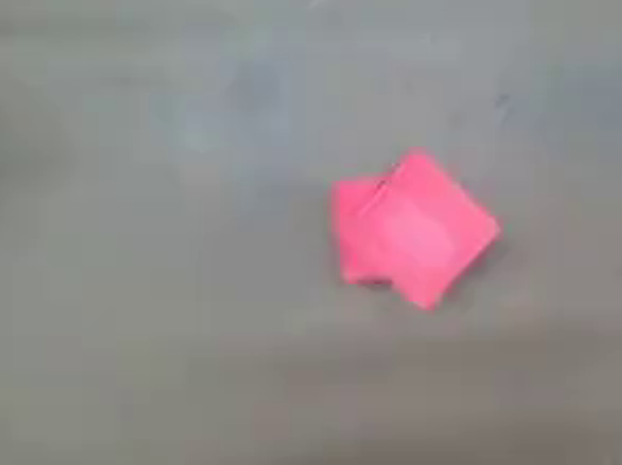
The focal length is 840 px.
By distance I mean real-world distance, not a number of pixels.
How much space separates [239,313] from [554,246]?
214 millimetres

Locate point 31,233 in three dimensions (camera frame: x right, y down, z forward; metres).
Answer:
(-0.177, 0.003, 0.570)

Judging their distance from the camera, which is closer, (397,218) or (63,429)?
(397,218)

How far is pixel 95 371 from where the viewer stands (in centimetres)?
57.1

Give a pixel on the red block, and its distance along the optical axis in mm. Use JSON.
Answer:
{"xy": [410, 231], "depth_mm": 434}

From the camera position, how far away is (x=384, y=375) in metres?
0.56

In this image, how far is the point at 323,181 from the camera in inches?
21.85

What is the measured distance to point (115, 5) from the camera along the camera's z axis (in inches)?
22.05

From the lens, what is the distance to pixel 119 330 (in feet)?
1.86

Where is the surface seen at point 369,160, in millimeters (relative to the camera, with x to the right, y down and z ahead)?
(39, -46, 552)

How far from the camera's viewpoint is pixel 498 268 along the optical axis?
1.801 feet

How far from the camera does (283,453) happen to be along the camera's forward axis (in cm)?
56.5

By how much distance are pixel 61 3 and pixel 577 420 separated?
0.43 m

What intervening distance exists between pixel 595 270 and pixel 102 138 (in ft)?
1.09

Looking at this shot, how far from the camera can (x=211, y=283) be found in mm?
563

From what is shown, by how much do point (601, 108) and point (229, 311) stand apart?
27.9 centimetres

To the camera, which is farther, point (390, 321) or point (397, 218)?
point (390, 321)
